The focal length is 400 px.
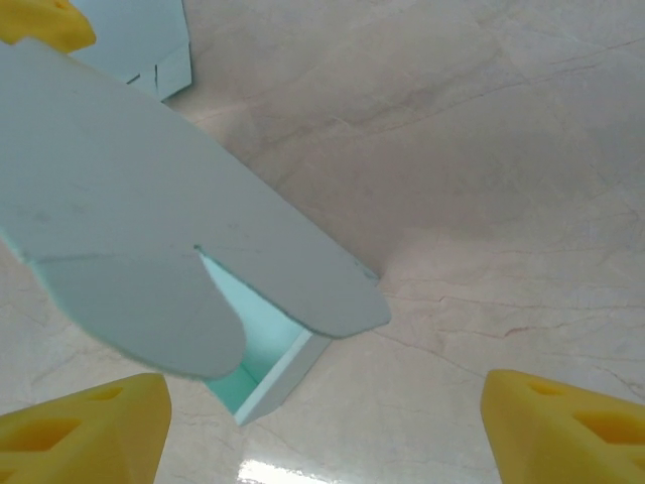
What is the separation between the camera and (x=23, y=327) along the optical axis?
35.9 cm

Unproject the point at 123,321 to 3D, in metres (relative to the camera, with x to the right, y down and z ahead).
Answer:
(-0.036, 0.014, 0.073)

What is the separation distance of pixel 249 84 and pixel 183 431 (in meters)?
0.247

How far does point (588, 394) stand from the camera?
0.248 feet

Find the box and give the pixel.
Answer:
[151,202]

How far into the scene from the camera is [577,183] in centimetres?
19.0

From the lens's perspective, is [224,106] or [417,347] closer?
[417,347]

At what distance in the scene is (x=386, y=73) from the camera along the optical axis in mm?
243

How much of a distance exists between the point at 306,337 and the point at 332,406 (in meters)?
0.051

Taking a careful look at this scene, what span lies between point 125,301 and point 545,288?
0.185 metres

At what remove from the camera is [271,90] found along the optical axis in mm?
280

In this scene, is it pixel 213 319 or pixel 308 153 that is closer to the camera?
pixel 213 319

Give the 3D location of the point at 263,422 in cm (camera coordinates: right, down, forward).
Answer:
(-3.3, 11.0, 24.1)

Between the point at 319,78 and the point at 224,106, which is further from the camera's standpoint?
the point at 224,106

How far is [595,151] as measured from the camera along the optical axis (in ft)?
0.620

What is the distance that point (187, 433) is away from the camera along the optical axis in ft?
0.862

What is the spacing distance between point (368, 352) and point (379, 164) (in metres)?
0.109

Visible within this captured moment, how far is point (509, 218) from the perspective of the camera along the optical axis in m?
0.201
